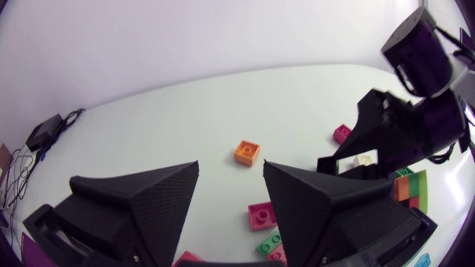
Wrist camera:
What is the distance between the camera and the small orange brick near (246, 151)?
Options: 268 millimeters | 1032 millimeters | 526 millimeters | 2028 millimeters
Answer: 268 millimeters
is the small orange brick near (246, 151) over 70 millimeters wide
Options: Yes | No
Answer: No
